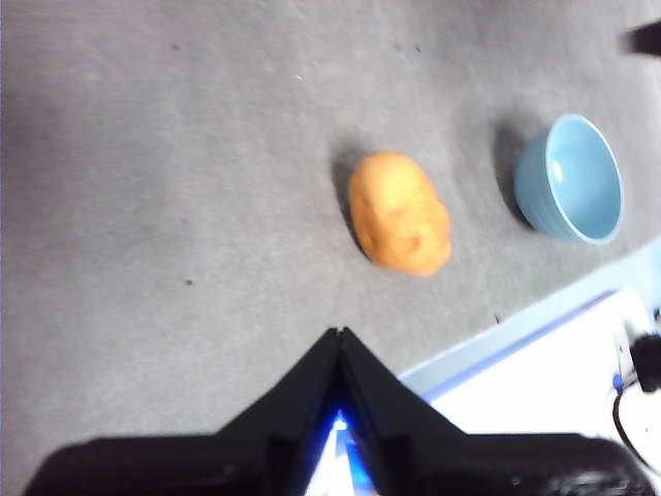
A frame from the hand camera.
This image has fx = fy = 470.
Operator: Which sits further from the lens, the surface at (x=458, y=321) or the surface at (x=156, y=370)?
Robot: The surface at (x=458, y=321) is the more distant one.
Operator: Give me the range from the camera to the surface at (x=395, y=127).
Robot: The depth is 38.5 centimetres.
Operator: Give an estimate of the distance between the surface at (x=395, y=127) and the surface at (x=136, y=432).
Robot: ~28.4 centimetres
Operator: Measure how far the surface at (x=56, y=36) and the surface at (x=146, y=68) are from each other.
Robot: The distance is about 4.8 centimetres.
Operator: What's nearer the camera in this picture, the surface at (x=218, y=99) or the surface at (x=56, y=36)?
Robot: The surface at (x=56, y=36), by the look of it.
